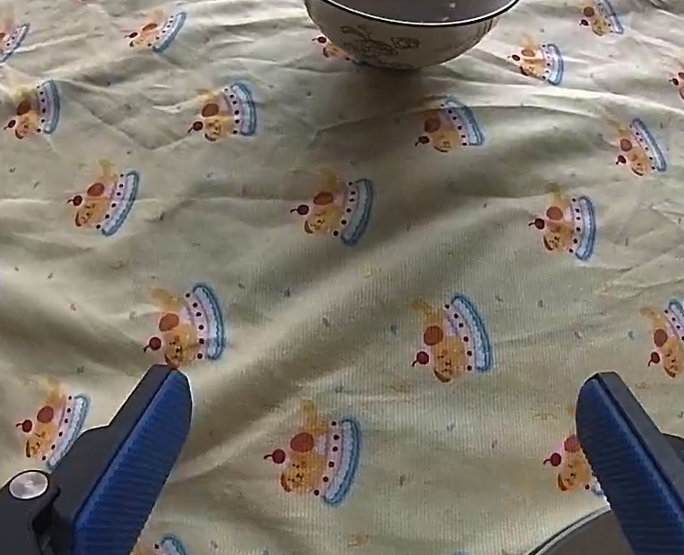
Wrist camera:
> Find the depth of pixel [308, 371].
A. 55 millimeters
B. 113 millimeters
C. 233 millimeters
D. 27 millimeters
C
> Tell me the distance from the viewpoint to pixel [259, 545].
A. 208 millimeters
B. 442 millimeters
A
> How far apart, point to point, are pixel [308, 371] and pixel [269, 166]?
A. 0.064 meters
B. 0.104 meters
B
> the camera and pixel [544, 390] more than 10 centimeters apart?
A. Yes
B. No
A
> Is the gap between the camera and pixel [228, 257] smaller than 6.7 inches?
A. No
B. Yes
A
